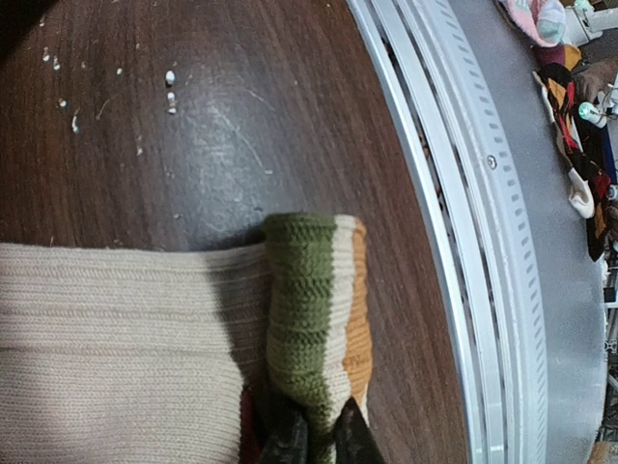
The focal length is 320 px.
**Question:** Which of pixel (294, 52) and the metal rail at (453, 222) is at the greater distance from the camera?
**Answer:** That's the metal rail at (453, 222).

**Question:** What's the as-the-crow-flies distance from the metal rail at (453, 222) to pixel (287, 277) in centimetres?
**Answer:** I get 12.1 centimeters.

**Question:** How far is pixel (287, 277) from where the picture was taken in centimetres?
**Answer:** I'd say 7.8 centimeters.

